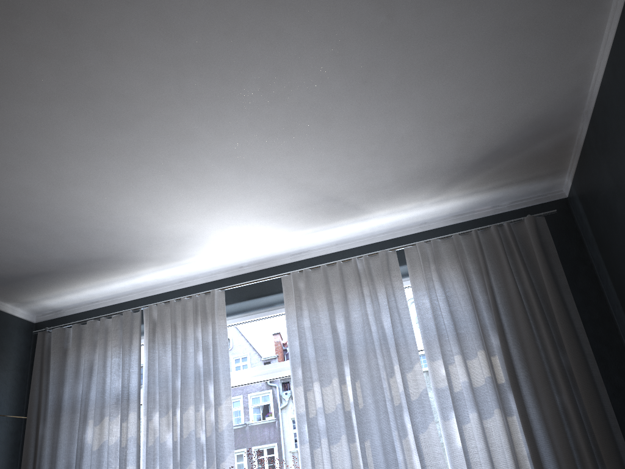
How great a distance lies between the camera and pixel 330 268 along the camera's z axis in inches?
150

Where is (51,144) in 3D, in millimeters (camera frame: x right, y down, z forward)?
(-1286, -487, 2668)

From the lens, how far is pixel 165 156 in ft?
9.39

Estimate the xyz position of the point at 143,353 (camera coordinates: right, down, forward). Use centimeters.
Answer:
(-138, 90, 440)

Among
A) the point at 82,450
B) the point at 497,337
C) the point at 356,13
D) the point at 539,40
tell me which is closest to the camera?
the point at 356,13

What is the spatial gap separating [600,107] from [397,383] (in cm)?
193

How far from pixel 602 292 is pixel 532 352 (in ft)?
2.20

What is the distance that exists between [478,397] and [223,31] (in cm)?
242

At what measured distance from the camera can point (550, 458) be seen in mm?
2979

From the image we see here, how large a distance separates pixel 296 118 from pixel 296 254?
5.11ft

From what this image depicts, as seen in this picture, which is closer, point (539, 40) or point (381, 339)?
point (539, 40)

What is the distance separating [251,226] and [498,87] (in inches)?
70.0

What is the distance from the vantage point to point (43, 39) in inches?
83.5

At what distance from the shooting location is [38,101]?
2.40 meters

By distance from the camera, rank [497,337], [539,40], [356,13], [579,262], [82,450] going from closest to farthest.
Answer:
[356,13]
[539,40]
[497,337]
[579,262]
[82,450]

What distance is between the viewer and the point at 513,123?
2.98 metres

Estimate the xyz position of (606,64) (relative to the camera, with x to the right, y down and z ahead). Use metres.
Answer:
(1.40, -0.85, 2.57)

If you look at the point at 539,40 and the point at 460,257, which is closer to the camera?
the point at 539,40

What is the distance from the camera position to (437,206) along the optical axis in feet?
12.2

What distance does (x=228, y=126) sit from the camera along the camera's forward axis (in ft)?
8.89

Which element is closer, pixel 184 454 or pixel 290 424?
pixel 184 454

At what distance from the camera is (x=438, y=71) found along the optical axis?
2548mm

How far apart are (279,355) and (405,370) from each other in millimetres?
1104
